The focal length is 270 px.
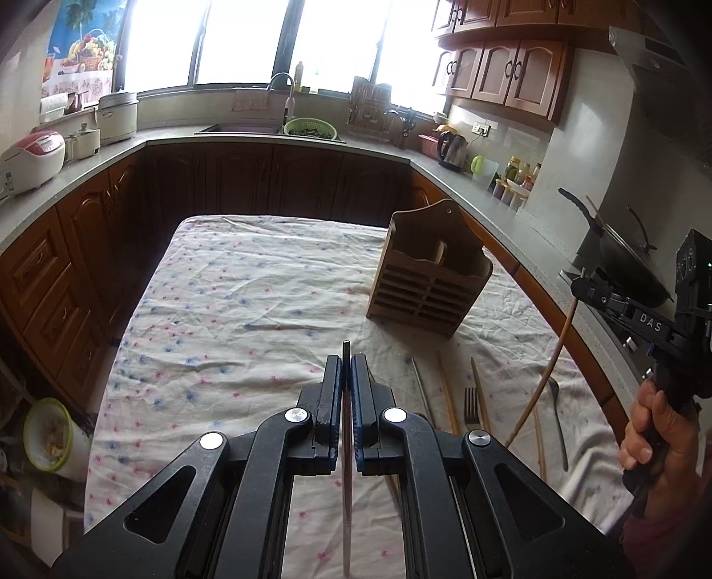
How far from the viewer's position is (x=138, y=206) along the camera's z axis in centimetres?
110.4

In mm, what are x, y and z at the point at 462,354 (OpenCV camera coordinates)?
(183, 95, 385)

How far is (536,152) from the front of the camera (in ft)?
3.400

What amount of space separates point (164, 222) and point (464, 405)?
1.647m

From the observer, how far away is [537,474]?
9.07 inches

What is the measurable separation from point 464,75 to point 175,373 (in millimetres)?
1893

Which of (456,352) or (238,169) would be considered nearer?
(456,352)

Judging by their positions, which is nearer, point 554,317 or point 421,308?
point 421,308

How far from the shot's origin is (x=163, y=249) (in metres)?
1.414

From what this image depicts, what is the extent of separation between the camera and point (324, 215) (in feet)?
4.900

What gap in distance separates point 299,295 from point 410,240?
18.4cm

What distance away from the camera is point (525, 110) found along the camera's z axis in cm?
79.4

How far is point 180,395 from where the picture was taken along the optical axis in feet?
0.813

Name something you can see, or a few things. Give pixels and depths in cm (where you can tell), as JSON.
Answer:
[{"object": "table", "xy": [267, 285], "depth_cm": 41.5}, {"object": "thin metal chopstick", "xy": [345, 468]}, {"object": "spoon", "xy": [556, 414], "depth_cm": 30.9}]

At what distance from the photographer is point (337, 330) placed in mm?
374

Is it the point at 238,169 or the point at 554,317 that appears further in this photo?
the point at 238,169

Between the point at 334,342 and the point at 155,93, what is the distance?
7.426 feet

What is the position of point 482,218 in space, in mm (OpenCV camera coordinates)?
(471, -247, 817)
